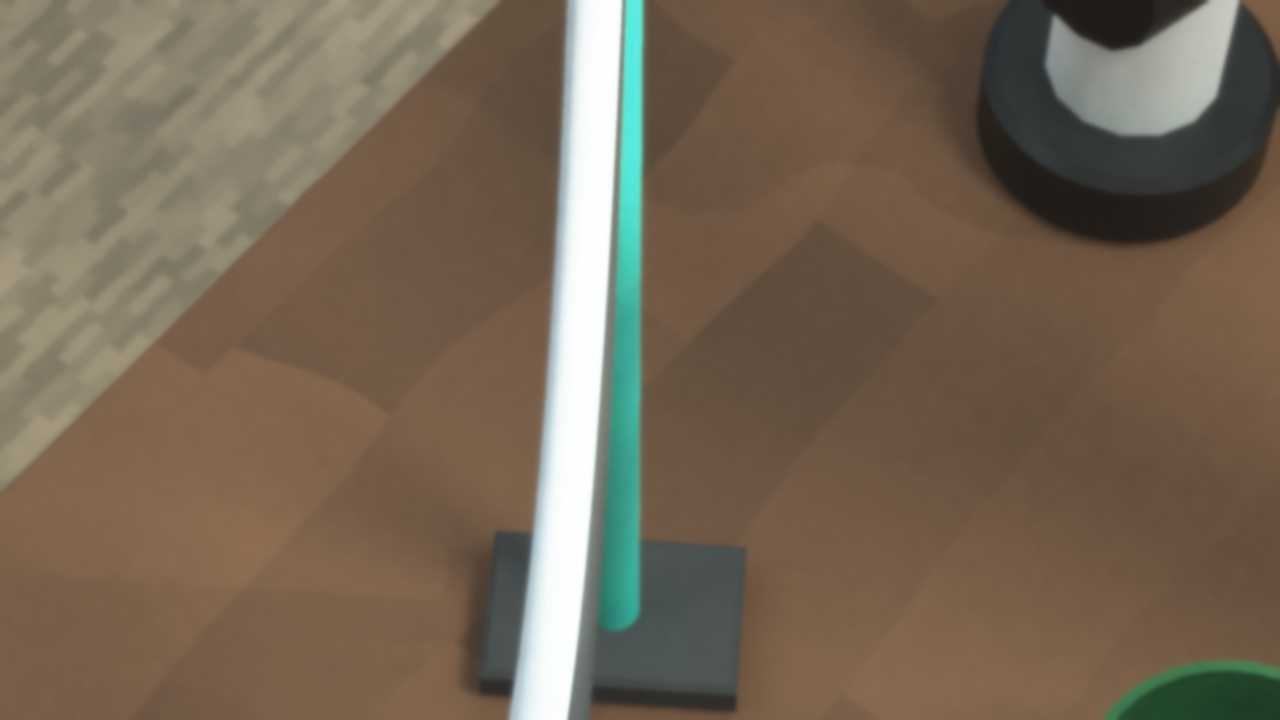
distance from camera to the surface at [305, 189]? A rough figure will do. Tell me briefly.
Somewhere near 198cm.
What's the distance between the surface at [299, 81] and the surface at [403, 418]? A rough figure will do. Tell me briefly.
~96cm
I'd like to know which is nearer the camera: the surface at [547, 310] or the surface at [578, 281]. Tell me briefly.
The surface at [578, 281], by the look of it.
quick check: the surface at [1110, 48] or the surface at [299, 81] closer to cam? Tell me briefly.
The surface at [1110, 48], I think.
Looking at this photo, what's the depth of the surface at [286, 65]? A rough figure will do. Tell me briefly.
It's roughly 203cm from the lens.
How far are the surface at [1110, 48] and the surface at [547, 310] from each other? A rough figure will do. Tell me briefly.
Around 20cm.
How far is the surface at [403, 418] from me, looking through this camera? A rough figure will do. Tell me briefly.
Its depth is about 109cm.
